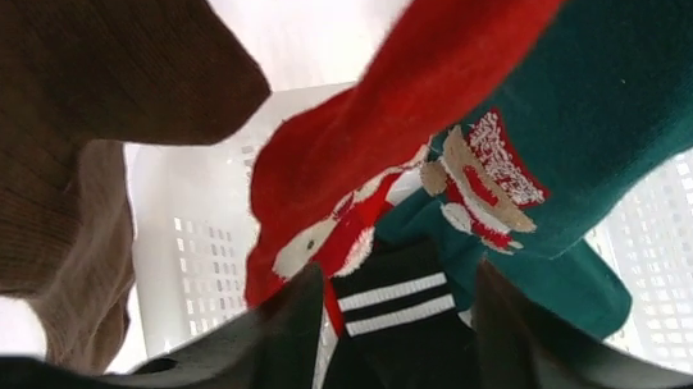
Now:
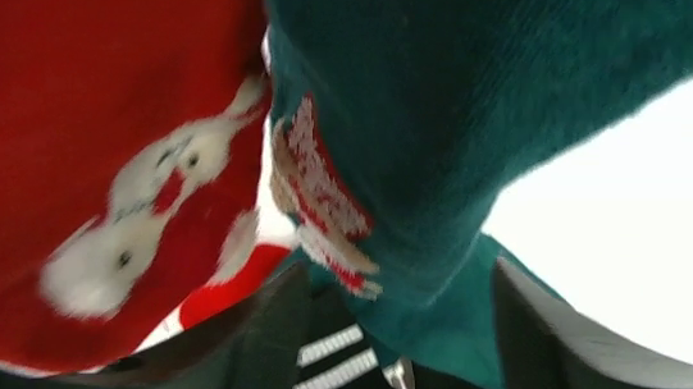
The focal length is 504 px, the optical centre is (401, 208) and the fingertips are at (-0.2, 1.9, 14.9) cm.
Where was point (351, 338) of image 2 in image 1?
[437, 282]
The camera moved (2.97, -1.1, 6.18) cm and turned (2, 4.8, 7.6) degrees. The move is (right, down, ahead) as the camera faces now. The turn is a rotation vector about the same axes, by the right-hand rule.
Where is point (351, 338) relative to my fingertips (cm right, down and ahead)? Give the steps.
In image 1: (437, 282)
Lens distortion: small
With the camera's turn undone = (437, 282) rotated by (-2, -4.8, -7.6) degrees = (406, 297)
Parallax in x = 406 - 351 = 55 px
Pixels from centre = 406 - 401 = 5 px
Depth = (focal length * move right - pixels from centre * move ahead) / parallax = (504 * 2.97 - 5 * 6.18) / 55 = (1496.88 - 30.9) / 55 = 1465.98 / 55 = 26.7 cm
Right of the camera = (x - centre x) * depth / focal length = (351 - 401) * 26.7 / 504 = -2.6 cm
Down from the camera = (y - centre y) * depth / focal length = (338 - 208) * 26.7 / 504 = 6.9 cm
Offset = (right, down, depth) - fingertips = (-2.6, 6.9, 26.7) - (-0.2, 1.9, 14.9) = (-2.4, 5.0, 11.8) cm
Between the fingers? no
